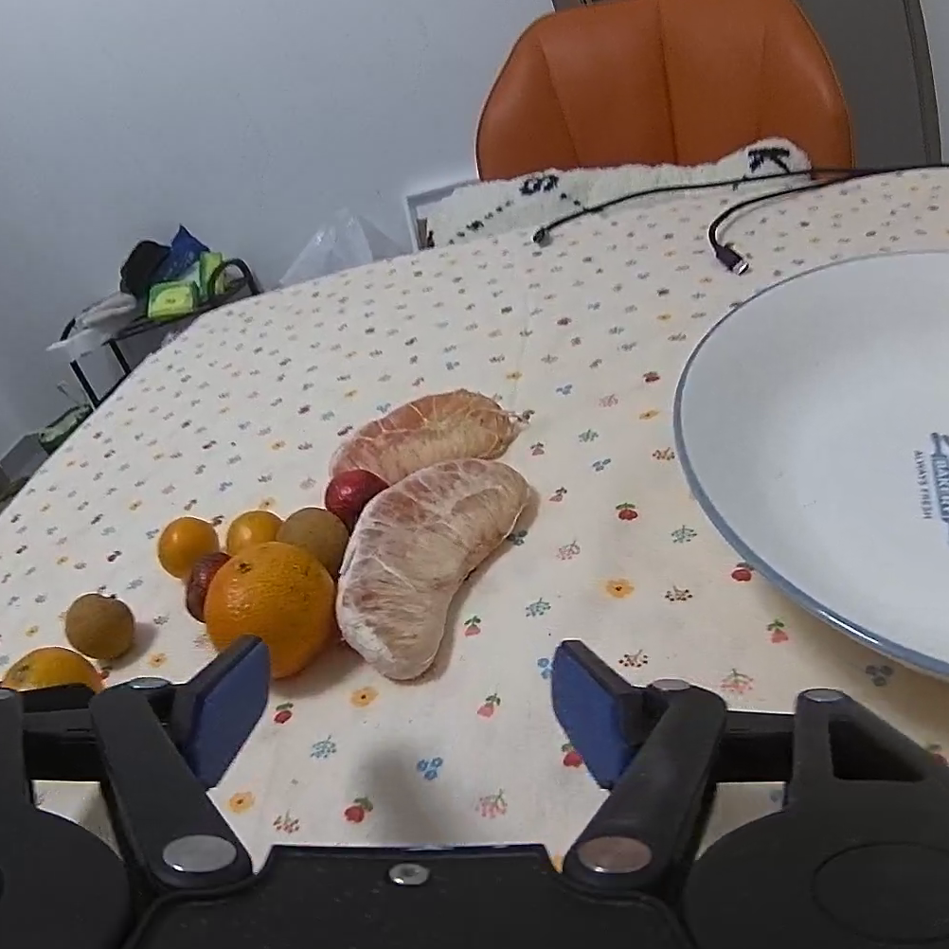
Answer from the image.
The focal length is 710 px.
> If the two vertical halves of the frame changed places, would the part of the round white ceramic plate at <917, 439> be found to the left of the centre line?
yes
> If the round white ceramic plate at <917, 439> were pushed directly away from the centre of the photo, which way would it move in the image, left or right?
right
